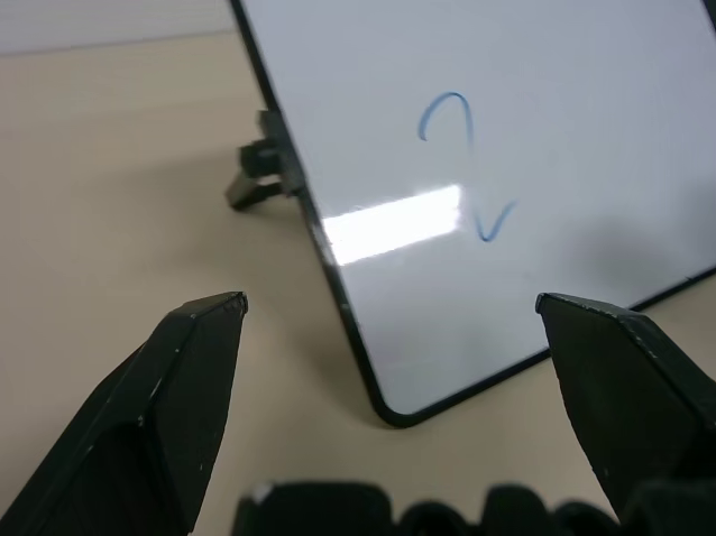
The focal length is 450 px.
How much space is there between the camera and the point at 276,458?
15.6 cm

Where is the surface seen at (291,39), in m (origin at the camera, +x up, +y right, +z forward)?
(0.091, -0.027, 0.177)

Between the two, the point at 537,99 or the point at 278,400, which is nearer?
the point at 278,400

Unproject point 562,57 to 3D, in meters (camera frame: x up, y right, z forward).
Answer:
(0.105, 0.102, 0.221)

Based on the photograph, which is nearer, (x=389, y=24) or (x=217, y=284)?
(x=389, y=24)

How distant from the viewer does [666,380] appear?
65 mm

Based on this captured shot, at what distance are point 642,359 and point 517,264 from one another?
12.6 centimetres

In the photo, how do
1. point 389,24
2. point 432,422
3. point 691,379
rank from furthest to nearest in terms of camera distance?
point 389,24
point 432,422
point 691,379

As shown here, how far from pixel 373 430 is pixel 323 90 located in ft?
0.44

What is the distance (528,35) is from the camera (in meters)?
0.22

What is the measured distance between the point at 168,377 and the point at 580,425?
7.5 cm

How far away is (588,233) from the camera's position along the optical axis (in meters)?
0.21

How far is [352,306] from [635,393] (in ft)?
0.35

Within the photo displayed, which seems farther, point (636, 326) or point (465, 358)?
point (465, 358)

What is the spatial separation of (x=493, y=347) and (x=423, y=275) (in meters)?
0.04

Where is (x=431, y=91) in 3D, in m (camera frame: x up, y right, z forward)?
(0.077, 0.032, 0.193)

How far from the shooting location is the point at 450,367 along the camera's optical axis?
17.5cm

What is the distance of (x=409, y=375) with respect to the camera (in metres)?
0.17

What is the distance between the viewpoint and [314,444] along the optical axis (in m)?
0.16

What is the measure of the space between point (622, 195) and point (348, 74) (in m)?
0.15

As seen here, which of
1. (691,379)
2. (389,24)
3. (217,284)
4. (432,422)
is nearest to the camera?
(691,379)

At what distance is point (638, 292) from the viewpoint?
0.21m

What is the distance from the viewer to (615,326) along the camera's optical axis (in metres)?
0.08
